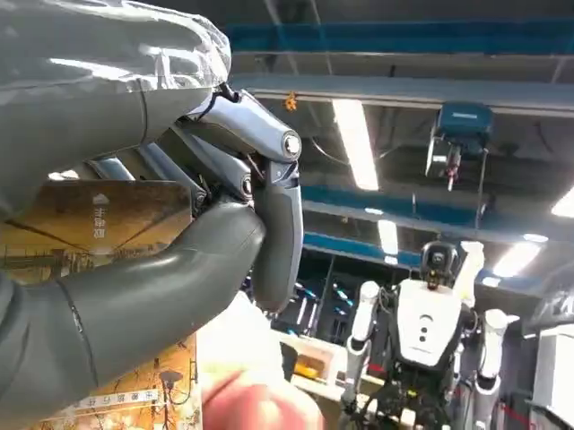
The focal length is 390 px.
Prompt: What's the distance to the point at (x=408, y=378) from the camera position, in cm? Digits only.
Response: 178.9

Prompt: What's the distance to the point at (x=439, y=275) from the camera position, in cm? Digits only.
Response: 186.1

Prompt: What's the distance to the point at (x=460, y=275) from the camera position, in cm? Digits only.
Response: 179.6

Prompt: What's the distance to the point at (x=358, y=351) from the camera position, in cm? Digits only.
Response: 181.8

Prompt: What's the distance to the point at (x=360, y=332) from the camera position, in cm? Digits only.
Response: 180.8

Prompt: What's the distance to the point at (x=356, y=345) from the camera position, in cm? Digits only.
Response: 181.9

